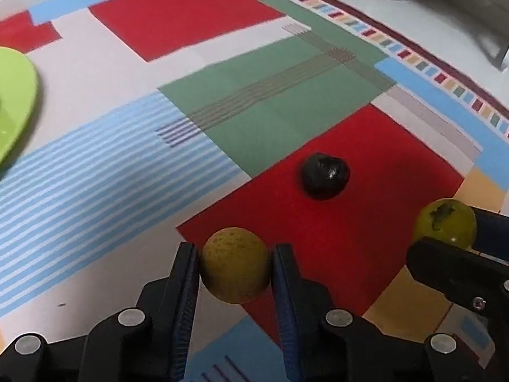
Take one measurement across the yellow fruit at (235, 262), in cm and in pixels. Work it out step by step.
Actual size ≈ 2.7 cm
Edges: (235, 227), (235, 303)
Apparent size = 303 - 227 = 76 px
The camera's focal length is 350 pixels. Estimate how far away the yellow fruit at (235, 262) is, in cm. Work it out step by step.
Distance = focal length * actual size / apparent size = 350 * 2.7 / 76 = 12.4 cm
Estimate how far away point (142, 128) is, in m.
0.228
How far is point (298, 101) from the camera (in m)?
0.259
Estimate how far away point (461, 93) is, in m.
0.298
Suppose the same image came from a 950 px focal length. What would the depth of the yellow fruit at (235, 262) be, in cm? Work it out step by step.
Distance = focal length * actual size / apparent size = 950 * 2.7 / 76 = 33.8 cm
